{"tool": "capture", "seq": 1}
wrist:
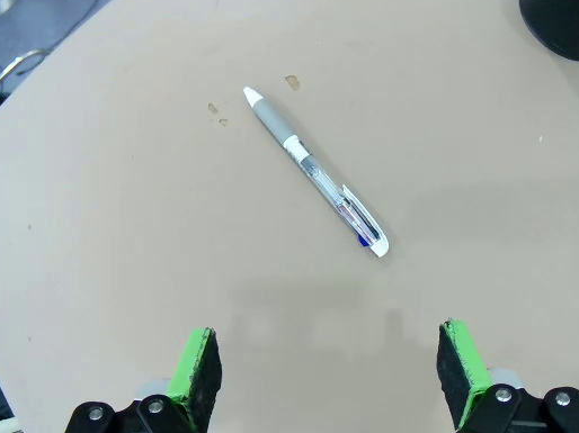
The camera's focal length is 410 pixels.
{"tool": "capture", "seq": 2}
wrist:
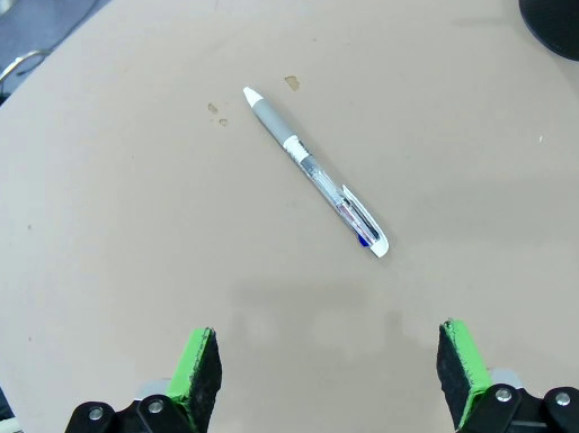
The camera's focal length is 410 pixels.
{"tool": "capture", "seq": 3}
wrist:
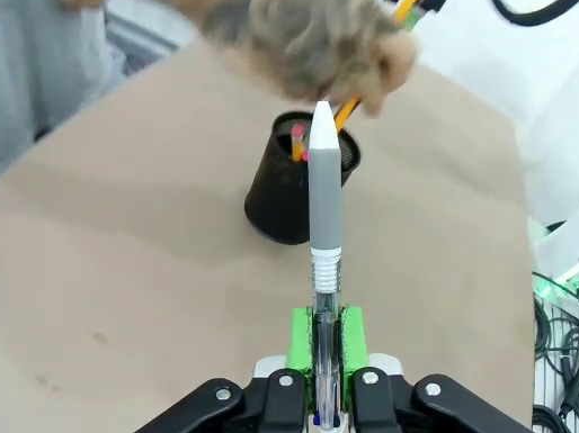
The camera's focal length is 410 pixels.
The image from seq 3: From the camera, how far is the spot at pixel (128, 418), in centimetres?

24.2 cm

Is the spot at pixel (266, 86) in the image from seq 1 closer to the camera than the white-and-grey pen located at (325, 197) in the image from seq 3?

No

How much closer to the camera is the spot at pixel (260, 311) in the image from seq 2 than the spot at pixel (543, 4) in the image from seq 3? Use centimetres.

101.6 cm

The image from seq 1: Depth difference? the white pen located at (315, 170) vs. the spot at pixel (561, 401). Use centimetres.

16.4 cm

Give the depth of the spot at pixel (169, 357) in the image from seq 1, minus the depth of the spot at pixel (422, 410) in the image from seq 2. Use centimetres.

3.8 cm

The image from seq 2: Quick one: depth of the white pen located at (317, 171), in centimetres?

24.5 cm

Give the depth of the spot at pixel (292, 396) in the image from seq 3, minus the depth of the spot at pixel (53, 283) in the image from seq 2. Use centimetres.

-19.0 cm

